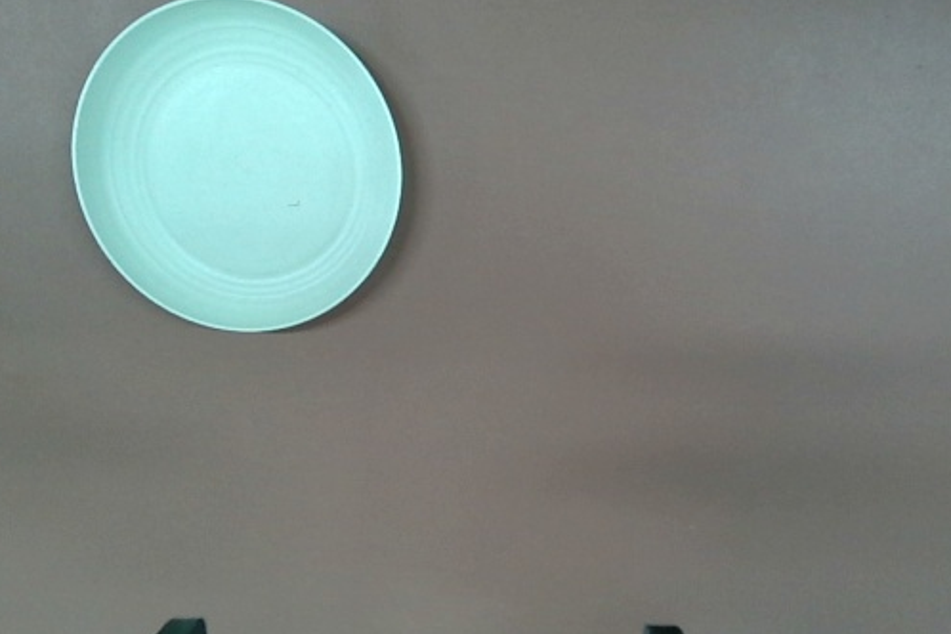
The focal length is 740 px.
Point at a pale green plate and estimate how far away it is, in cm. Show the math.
Position in the image: (239, 167)
Edge pixels: (114, 40), (358, 284)
Size in pixels = √((358 − 114)² + (284 − 40)²) = 345 px
True size ≈ 23.2 cm
Distance = focal length × true size ÷ size in pixels = 740 × 23.2 ÷ 345 = 49.8 cm
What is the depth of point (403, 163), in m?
0.53
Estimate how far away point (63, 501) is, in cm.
59.0
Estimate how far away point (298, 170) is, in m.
0.53
